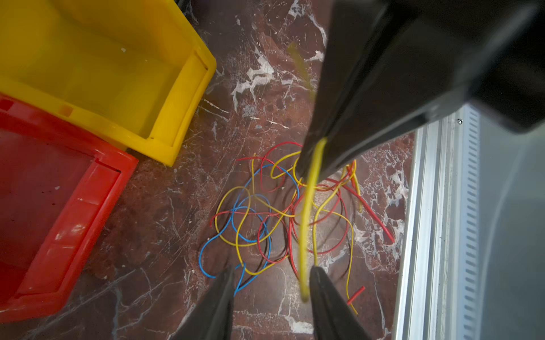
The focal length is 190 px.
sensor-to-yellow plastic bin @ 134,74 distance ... 0.214 meters
